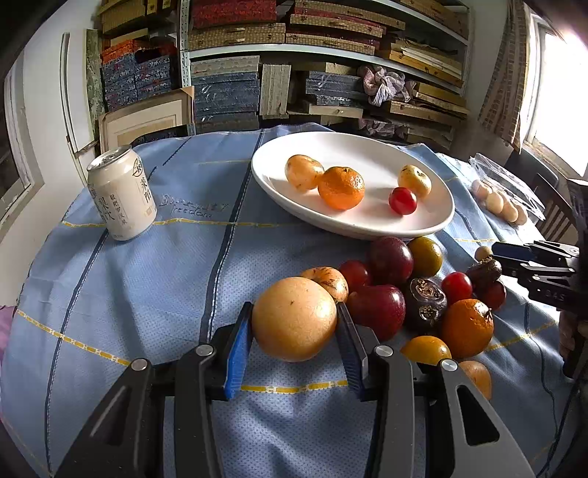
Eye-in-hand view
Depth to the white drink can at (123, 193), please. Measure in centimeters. 16.2 centimeters
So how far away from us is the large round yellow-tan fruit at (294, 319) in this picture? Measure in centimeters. 9.8 centimeters
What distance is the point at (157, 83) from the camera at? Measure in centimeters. 87.5 centimeters
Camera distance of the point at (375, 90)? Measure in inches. 40.2 inches
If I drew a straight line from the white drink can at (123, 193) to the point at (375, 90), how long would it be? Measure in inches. 54.4 inches
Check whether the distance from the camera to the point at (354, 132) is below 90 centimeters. No
